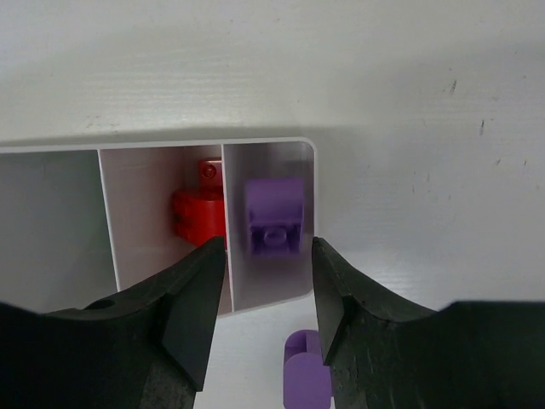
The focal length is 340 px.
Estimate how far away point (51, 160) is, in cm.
17.5
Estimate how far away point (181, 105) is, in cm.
25.0
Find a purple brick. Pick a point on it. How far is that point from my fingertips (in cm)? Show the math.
Where the fingertips would meet: pixel (266, 245), depth ≈ 14.9 cm
Purple brick: pixel (275, 200), depth ≈ 19.4 cm
Forward = object depth − fingertip depth = 19.4 − 14.9 = 4.5 cm
Right of the fingertips ≈ 0.3 cm
Down from the fingertips ≈ -2.0 cm
Total distance = √(forward² + right² + down²) = √(4.5² + 0.3² + (-2.0)²) = 4.9 cm
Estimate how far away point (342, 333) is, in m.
0.076
